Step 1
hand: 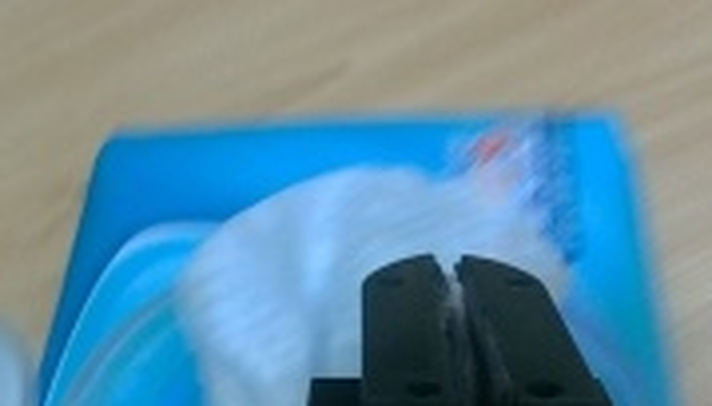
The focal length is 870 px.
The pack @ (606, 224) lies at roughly 16.1 cm from the camera.
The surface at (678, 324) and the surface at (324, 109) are 12.9 cm apart.
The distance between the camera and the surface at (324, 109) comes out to 28.3 cm.
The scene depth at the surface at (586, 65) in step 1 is 27.8 cm.
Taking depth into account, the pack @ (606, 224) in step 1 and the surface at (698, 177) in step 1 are 9.7 cm apart.
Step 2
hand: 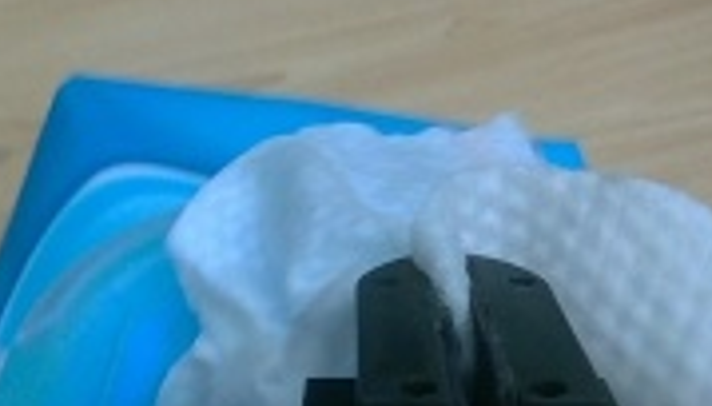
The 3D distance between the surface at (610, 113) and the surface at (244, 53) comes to 12.5 cm.
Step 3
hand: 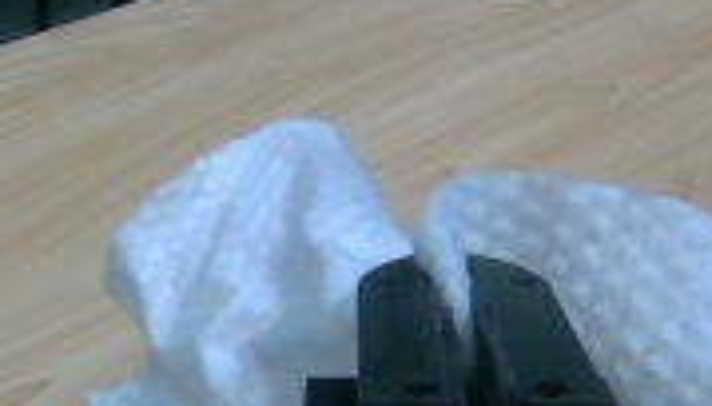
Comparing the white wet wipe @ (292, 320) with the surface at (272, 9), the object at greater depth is the surface at (272, 9).
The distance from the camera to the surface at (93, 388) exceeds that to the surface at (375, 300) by 17.7 cm.
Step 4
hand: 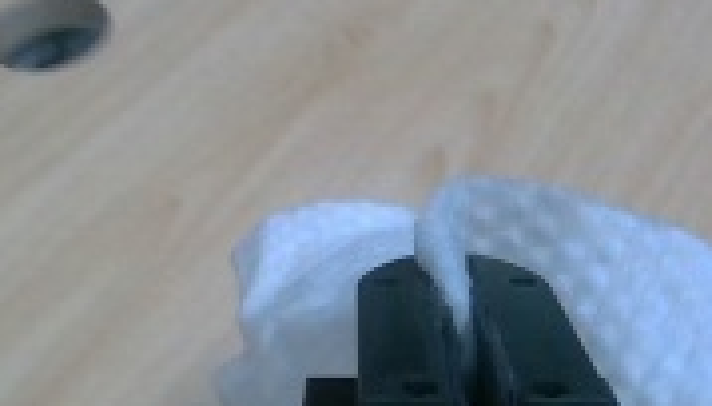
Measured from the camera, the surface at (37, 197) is 29.7 cm away.
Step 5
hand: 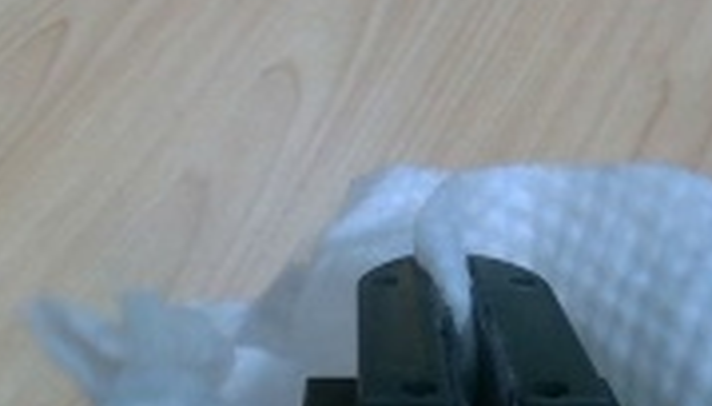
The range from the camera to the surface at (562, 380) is 7.6 cm.
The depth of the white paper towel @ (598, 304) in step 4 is 11.2 cm.
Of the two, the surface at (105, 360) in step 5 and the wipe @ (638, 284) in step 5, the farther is the surface at (105, 360) in step 5.
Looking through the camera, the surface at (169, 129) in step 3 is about 37.4 cm away.
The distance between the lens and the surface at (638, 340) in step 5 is 9.9 cm.
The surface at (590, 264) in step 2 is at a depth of 12.1 cm.
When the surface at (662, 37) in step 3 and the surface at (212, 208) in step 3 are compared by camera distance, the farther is the surface at (662, 37) in step 3.
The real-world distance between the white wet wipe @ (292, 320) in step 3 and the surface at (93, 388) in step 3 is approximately 17.6 cm.
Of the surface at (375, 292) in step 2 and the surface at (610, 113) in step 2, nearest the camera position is the surface at (375, 292) in step 2.
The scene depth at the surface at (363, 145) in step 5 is 23.1 cm.
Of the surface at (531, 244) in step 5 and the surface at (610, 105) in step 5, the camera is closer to the surface at (531, 244) in step 5.
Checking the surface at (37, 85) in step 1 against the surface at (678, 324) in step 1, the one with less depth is the surface at (678, 324) in step 1.
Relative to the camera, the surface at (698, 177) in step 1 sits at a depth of 24.3 cm.
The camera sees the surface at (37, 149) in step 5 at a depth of 23.0 cm.
